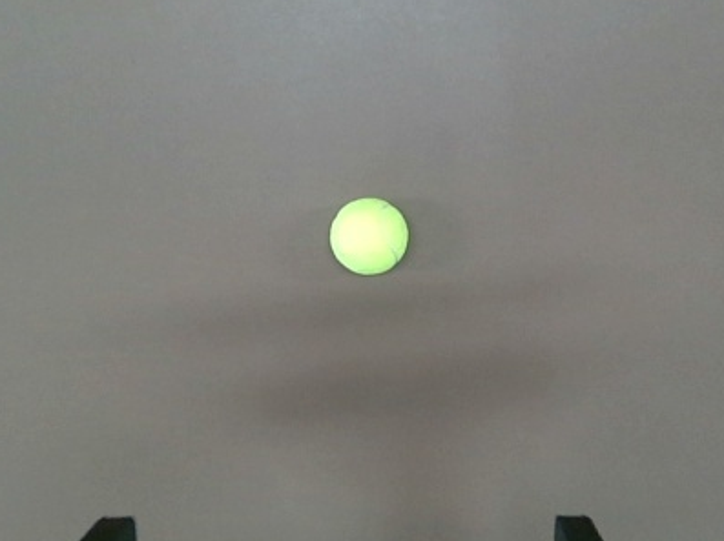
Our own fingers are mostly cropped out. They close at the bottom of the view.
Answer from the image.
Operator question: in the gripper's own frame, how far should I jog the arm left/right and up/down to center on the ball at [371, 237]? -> left 0.8 centimetres / up 4.4 centimetres
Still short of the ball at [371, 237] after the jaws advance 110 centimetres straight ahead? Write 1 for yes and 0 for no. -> 0
